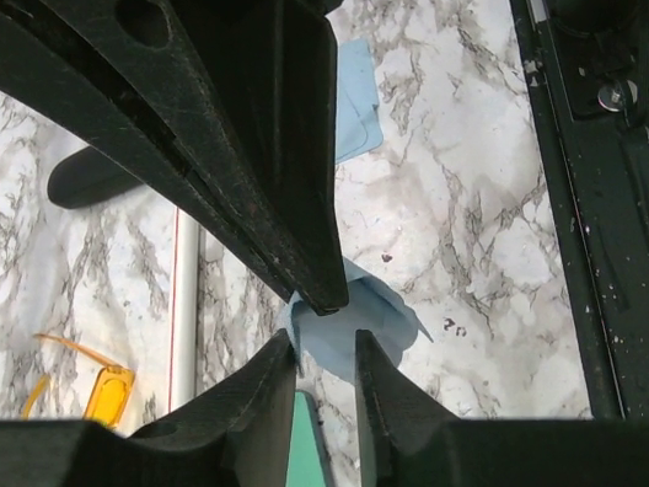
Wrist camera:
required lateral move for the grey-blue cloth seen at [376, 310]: right
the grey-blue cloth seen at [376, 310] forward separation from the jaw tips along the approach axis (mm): 11
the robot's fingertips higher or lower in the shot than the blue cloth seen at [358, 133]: lower
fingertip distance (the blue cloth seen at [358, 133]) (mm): 354
